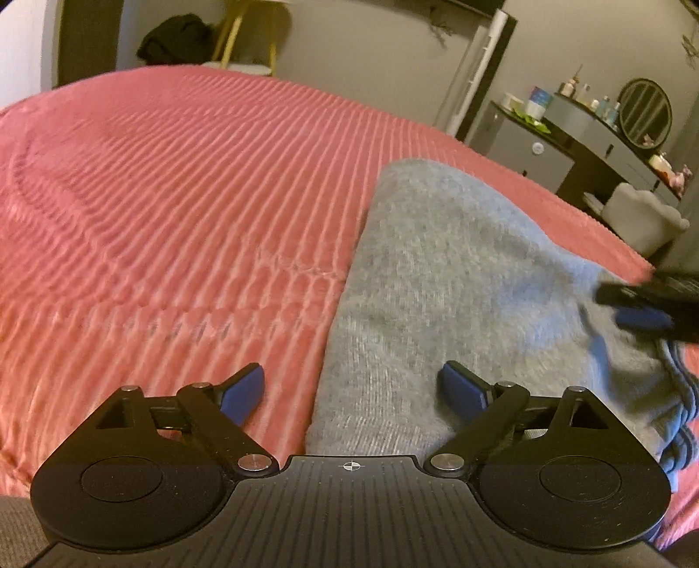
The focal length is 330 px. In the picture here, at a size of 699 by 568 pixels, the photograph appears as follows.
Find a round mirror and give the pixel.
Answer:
(646,112)

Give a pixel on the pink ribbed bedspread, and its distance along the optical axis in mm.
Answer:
(174, 196), 208 mm

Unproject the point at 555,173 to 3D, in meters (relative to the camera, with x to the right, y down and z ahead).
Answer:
(0.902, -0.527, 1.173)

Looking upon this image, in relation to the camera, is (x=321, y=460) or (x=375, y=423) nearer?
(x=321, y=460)

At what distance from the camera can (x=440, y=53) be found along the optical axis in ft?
4.502

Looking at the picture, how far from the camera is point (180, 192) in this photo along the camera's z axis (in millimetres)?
214

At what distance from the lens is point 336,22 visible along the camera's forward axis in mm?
1373

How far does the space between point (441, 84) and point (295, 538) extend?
1919mm

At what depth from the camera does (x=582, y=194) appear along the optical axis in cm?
120.4

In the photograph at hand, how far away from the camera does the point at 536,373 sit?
0.161m

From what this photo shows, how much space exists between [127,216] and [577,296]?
33.1 centimetres

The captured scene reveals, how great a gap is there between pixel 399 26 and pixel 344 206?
175.8cm

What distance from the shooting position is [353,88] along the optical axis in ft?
5.297

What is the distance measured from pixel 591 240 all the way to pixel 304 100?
1.714 feet

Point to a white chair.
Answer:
(642,216)

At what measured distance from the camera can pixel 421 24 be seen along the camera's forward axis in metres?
1.289

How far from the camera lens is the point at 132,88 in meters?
0.347

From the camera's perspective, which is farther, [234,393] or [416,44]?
[416,44]

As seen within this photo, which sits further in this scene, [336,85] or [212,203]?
[336,85]

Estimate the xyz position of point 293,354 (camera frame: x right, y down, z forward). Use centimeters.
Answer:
(-2.8, 3.0, 15.7)
